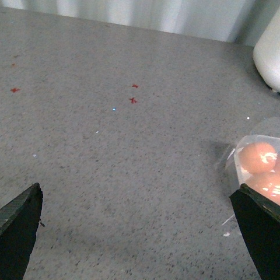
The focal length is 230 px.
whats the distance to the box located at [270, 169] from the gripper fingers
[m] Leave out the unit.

0.253

